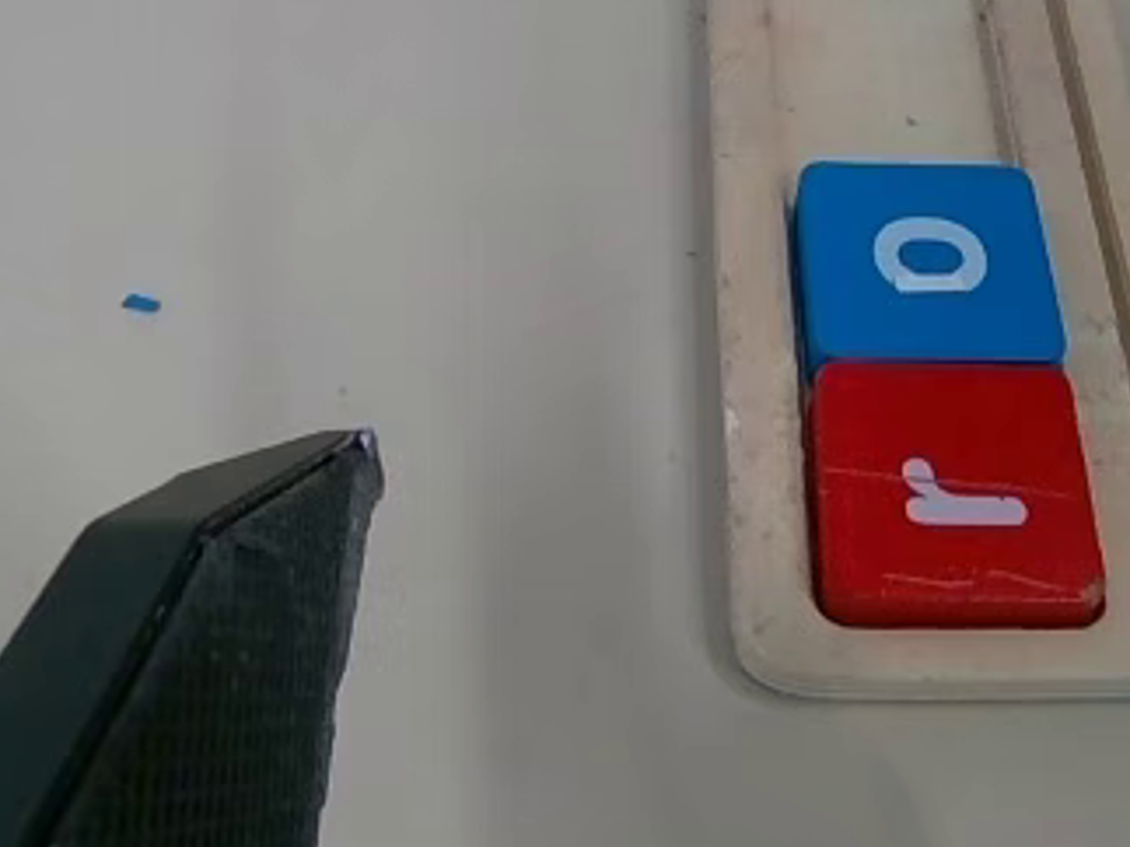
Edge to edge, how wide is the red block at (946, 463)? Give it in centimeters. 3.3cm
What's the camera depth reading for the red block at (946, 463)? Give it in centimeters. 16.4cm
